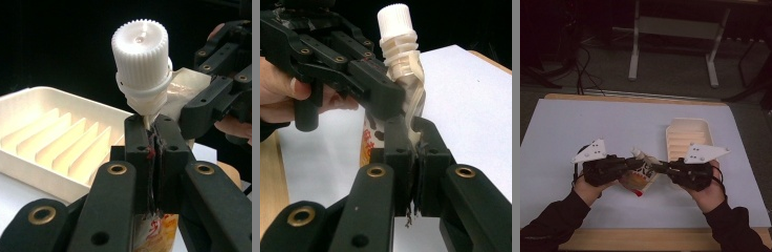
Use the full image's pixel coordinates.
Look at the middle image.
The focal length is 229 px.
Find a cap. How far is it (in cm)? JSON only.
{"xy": [394, 18], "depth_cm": 11.6}
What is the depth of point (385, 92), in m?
0.123
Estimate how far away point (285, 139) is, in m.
0.387
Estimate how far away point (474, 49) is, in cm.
152.3
